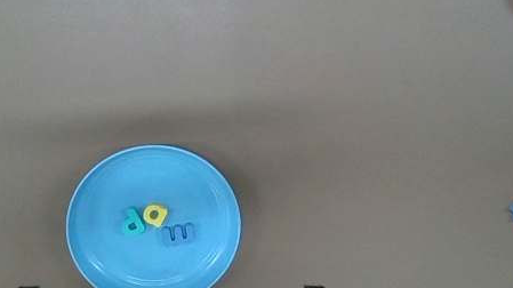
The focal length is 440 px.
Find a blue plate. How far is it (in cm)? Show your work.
Position in the image: (155, 266)
Edge pixels: (66, 226), (240, 226)
Apparent span = 240 - 66 = 174 px
Actual span ≈ 19.7 cm
Distance = focal length × actual span / apparent span = 440 × 19.7 / 174 = 49.8 cm
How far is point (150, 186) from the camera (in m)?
0.514
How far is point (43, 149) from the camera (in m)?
0.500
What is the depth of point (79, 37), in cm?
48.0
